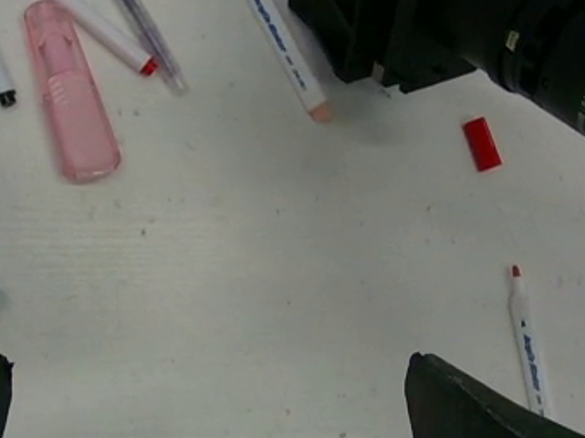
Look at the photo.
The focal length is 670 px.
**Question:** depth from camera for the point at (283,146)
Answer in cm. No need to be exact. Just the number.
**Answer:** 35

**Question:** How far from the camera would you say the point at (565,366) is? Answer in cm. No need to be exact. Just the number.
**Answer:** 41

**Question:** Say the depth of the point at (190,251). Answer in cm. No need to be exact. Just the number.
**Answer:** 32

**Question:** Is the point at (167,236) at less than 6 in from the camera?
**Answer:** no

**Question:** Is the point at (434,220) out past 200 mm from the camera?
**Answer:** yes

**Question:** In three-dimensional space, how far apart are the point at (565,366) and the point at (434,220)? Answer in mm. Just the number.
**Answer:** 123

